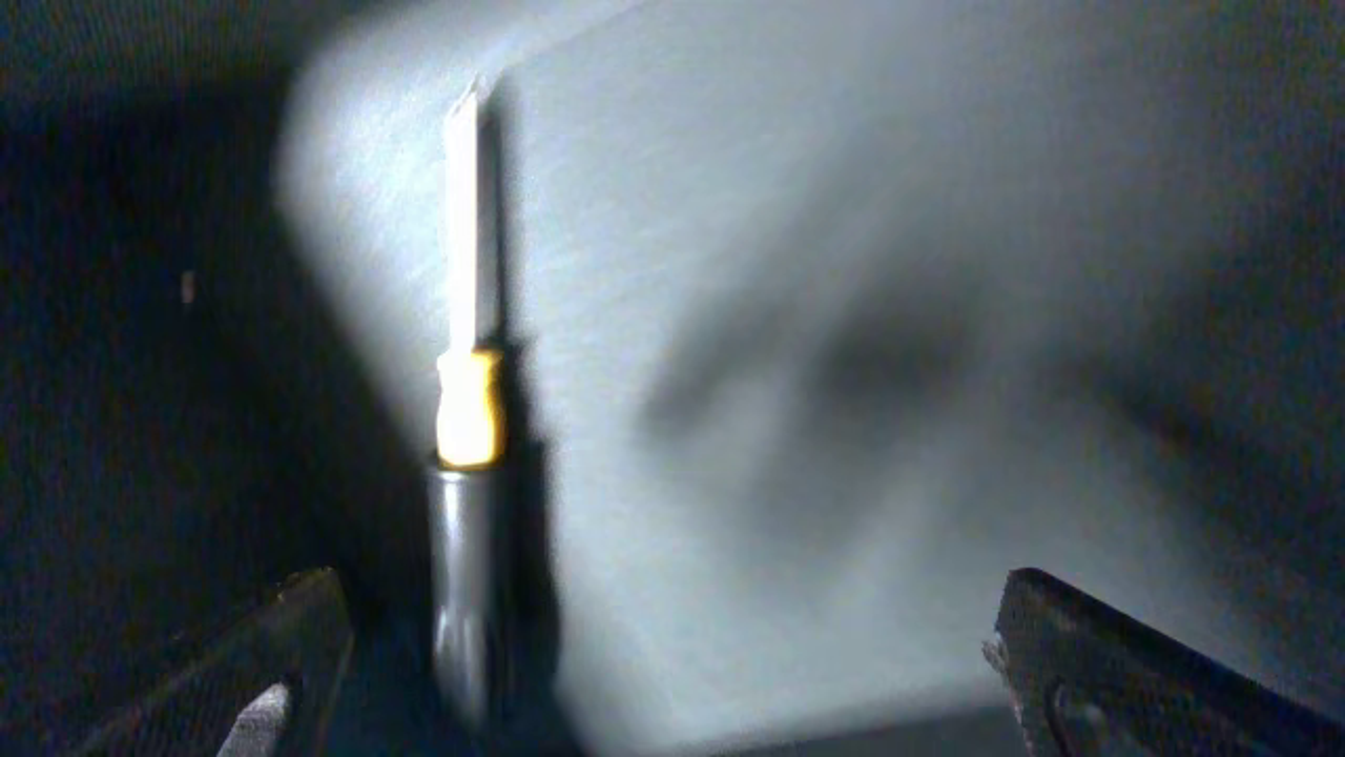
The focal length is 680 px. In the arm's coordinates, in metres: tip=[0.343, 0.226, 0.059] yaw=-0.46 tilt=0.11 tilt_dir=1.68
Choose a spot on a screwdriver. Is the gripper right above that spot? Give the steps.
Screwdriver: pixel (469, 476)
Where the gripper would land: (685, 431)
Error right in the picture ≈ -0.047 m
Error up in the picture ≈ -0.008 m
Picture right, in the arm's axes = (cos(yaw), sin(yaw)) = (cos(-0.46), sin(-0.46)) = (0.896, -0.444)
Picture up, in the arm's axes = (-sin(yaw), cos(yaw)) = (0.444, 0.896)
Move = error right × picture right + error up × picture up = -0.047 × (0.896, -0.444) + (-0.008) × (0.444, 0.896) = (-0.046, 0.014) m
Goal = tip + move = (0.343, 0.226) + (-0.046, 0.014) = (0.297, 0.240) m
Length of the move = √((-0.046)² + 0.014²) = 0.048 m
Lined up (within 0.02 m)? 0.048 ≥ 0.02, so no
